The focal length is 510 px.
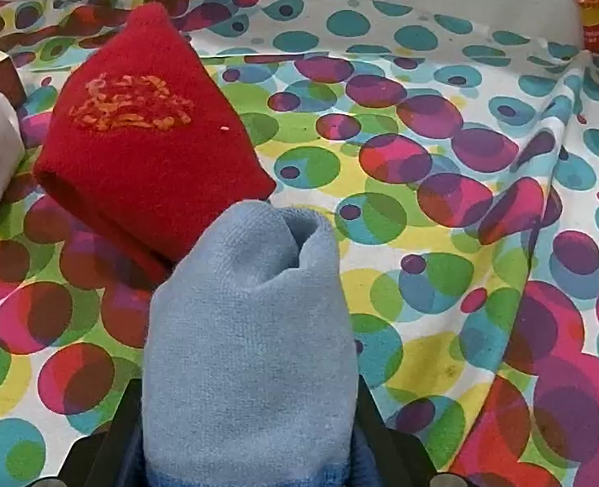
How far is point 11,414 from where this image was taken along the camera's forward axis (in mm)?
121

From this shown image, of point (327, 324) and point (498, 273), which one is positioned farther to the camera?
point (498, 273)

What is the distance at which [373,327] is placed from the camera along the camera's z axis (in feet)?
0.46

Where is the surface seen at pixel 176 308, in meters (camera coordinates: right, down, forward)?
(-0.023, 0.012, 0.093)

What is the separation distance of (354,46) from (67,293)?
188 millimetres

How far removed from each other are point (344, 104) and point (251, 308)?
147mm

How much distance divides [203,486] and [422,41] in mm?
248

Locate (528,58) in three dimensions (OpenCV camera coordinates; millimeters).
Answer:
(130, -103, 251)

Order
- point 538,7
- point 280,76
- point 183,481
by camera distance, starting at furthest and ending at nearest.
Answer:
point 538,7, point 280,76, point 183,481

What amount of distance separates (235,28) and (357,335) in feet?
0.64

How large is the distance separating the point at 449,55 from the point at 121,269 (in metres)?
0.20

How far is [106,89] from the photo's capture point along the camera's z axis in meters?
0.13

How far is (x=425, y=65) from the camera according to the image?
24.0cm

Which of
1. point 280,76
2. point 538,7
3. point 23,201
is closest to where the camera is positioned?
point 23,201

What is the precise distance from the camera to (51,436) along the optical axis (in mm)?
118

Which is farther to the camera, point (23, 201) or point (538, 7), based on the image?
point (538, 7)

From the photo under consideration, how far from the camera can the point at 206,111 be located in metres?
0.14

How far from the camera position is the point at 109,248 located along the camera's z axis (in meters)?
0.16

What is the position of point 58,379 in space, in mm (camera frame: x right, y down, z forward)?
(-68, 39, 130)

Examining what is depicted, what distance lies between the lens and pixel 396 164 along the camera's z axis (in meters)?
0.19

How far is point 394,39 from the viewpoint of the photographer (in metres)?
0.26

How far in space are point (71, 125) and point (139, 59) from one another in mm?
34

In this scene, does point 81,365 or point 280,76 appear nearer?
point 81,365
